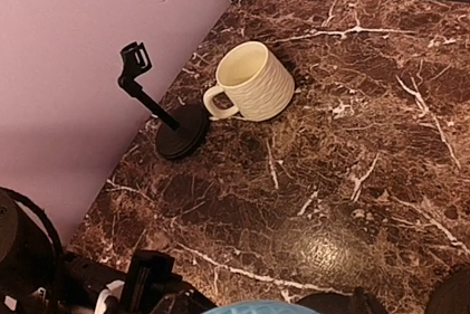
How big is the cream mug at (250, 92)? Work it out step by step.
Real span: about 11.9 cm
Edge pixels: (220, 62), (274, 116)
Span in the image = sqrt((274 - 220)^2 + (116 - 62)^2) = 76 px
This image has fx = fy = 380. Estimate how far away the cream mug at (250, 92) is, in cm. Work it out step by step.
Distance from the camera = focal length * real span / span in the image = 380 * 11.9 / 76 = 59.5 cm
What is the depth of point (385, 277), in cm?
37.8
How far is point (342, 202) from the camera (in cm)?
45.7
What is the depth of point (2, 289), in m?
0.179
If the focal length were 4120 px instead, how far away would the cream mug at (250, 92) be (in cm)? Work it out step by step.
Distance from the camera = focal length * real span / span in the image = 4120 * 11.9 / 76 = 645.1 cm
